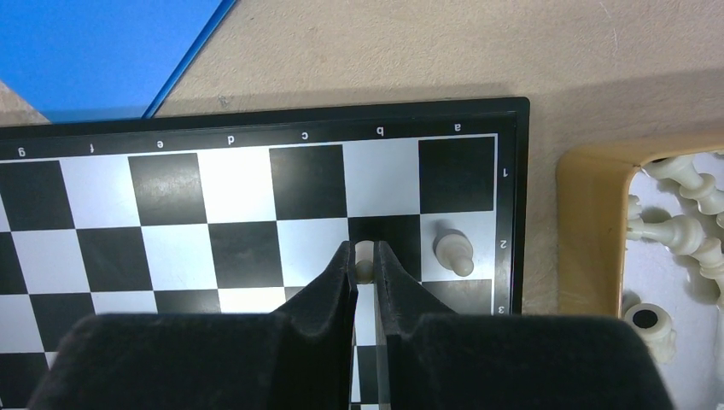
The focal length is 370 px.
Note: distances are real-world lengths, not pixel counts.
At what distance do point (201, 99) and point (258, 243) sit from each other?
0.235 ft

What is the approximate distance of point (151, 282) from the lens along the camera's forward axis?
17.3 cm

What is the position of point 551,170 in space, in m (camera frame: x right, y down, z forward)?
(0.084, -0.019, 0.170)

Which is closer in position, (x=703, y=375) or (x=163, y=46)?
(x=163, y=46)

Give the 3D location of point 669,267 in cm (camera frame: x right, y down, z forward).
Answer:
(14.5, 2.7, 17.7)

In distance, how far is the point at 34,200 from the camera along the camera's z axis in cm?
16.7

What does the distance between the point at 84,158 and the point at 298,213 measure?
97mm

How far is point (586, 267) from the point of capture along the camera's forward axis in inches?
5.95

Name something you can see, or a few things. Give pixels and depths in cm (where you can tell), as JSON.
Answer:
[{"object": "tan tray", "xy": [588, 214], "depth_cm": 14.4}, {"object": "cream-white pawn", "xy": [364, 266]}]

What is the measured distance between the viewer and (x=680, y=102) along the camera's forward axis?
0.530ft

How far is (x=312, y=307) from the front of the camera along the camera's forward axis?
82 mm

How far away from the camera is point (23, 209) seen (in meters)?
0.17

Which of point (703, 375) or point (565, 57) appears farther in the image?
point (703, 375)

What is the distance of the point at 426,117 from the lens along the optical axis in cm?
15.2

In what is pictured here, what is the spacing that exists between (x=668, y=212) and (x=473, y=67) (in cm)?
11.4

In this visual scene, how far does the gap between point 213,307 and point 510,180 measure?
0.15 m

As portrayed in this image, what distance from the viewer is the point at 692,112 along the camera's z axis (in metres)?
0.16
